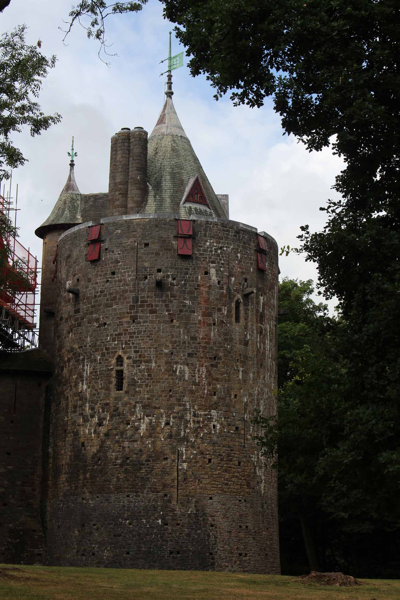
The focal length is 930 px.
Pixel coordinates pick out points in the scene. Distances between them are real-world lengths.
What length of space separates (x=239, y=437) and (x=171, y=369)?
3573mm

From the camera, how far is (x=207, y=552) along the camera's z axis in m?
32.7

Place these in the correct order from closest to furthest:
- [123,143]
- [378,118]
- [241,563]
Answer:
[378,118] < [241,563] < [123,143]

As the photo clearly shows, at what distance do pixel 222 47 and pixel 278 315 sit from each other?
18284 mm

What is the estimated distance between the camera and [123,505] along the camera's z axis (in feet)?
109

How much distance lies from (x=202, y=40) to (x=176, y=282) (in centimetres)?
1208

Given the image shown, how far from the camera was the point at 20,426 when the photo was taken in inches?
1517

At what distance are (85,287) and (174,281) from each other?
3.73 m

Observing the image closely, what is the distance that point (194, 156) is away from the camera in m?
42.1

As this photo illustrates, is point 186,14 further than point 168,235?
No

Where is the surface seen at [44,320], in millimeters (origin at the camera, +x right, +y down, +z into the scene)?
(-7031, 923, 42312)

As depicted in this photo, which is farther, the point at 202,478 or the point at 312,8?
the point at 202,478

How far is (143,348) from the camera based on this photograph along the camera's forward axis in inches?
1363

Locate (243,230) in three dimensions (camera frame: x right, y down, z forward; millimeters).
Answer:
(1727, -2763, 37031)

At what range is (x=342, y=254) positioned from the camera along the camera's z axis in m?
23.0

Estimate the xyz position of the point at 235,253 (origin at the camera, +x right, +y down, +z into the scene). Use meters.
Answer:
(1.37, -1.81, 36.50)

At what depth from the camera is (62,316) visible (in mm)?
37531

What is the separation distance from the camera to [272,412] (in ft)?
121

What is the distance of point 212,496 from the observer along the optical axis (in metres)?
33.3

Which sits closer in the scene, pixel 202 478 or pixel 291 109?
pixel 291 109

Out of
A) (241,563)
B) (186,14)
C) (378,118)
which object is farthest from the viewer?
(241,563)

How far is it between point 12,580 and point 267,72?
13.8m

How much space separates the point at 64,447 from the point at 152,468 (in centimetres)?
427
